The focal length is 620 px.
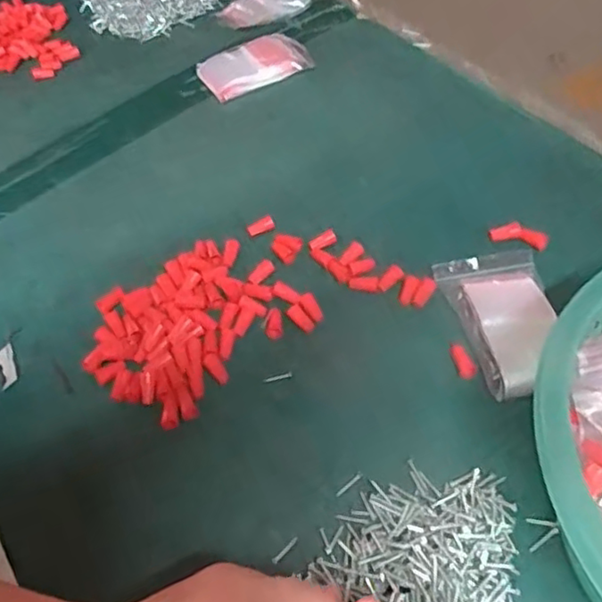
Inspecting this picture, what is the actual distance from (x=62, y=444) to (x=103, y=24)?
0.550 m

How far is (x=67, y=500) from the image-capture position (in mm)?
385

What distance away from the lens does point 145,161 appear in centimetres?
59.1

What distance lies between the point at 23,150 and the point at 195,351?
31.1 cm

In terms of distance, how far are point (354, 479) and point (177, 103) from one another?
1.450 ft

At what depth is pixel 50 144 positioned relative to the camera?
0.600 metres

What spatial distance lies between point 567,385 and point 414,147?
345 millimetres

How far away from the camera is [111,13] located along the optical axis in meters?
0.739

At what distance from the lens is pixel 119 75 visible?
697mm

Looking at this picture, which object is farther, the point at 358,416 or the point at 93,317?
the point at 93,317

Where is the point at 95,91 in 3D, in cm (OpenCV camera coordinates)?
(-22.4, -22.9, 66.5)

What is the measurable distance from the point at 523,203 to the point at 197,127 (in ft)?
1.054

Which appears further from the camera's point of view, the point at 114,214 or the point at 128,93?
the point at 128,93

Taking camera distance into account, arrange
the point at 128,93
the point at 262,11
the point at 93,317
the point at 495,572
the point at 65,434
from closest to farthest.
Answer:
the point at 495,572 → the point at 65,434 → the point at 93,317 → the point at 128,93 → the point at 262,11

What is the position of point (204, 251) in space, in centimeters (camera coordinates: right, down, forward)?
(-7.8, -4.0, 49.7)

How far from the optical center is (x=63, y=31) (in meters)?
0.733

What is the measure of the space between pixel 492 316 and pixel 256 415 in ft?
0.586

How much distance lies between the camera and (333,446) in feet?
1.312

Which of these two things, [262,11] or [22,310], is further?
[262,11]

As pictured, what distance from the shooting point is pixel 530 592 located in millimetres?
345

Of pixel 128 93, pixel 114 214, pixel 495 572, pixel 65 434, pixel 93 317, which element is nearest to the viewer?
pixel 495 572

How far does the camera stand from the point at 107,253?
510 mm

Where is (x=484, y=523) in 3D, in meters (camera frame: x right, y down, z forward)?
(0.103, 0.126, 0.357)
